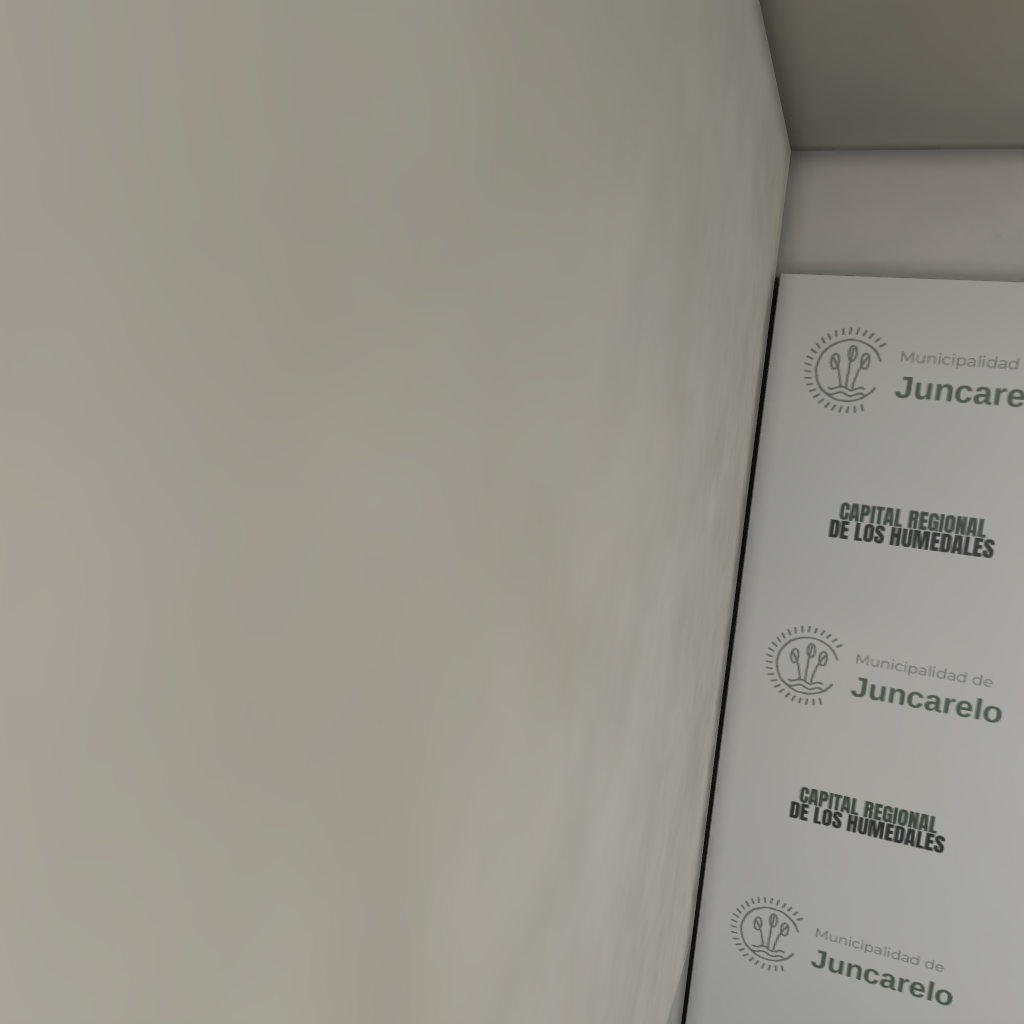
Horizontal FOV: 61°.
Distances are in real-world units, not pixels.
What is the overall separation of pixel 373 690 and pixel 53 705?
5.98 inches

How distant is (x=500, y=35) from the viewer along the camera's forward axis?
365 millimetres

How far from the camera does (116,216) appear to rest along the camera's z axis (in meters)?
0.19

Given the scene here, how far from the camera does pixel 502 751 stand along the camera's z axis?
0.49m

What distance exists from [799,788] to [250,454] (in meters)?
1.61

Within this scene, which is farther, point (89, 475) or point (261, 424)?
point (261, 424)

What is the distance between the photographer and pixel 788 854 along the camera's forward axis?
5.428 feet

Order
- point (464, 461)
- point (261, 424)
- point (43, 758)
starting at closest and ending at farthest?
point (43, 758) < point (261, 424) < point (464, 461)

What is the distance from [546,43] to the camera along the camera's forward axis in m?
0.41

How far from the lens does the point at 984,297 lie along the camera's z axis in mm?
1446

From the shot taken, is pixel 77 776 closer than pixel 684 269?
Yes

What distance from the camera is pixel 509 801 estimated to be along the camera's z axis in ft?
1.69

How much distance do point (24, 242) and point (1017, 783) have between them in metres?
1.72

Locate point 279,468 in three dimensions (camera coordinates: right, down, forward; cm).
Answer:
(-6.9, -1.3, 26.0)

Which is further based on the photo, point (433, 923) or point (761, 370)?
point (761, 370)

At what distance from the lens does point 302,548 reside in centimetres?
27.7

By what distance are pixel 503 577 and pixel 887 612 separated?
50.76 inches

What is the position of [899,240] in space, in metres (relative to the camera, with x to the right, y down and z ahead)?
(0.675, -0.473, 1.526)

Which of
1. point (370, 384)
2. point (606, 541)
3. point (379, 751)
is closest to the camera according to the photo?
point (370, 384)

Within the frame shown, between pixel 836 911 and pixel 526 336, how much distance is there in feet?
5.16

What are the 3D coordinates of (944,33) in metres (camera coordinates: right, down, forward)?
(0.516, -0.571, 1.046)

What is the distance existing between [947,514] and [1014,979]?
2.714 ft

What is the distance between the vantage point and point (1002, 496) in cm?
146.6
